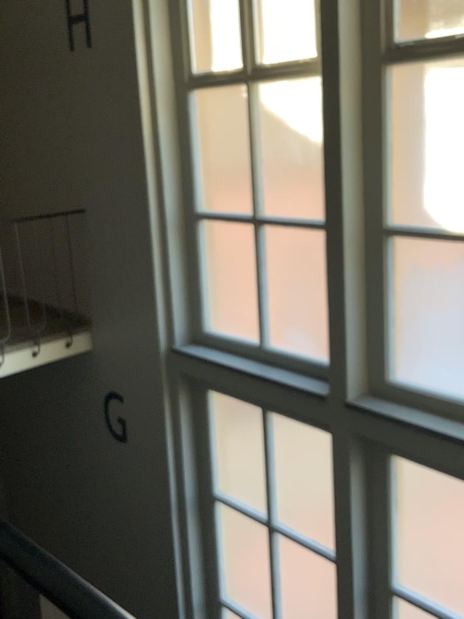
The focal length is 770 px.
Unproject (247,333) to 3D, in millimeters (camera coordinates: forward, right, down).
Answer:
(4858, 100, 148)

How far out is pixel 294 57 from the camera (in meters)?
4.32

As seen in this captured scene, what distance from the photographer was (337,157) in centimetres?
390

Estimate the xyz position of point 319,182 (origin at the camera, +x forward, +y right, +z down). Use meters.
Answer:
(4.17, 0.48, -0.69)

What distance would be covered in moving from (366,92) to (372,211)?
1.94 feet

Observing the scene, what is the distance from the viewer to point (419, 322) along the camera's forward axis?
410 centimetres

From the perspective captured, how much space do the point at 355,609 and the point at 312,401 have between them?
4.01ft

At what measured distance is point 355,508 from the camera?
4.37m

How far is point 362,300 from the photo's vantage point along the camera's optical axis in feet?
13.3

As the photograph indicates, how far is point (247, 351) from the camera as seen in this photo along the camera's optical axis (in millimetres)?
4863

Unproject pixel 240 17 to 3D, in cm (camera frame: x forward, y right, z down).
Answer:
(450, 5, -171)

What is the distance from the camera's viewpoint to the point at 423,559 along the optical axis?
4394 millimetres

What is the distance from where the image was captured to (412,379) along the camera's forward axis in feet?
13.6

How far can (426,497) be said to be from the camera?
4415 mm
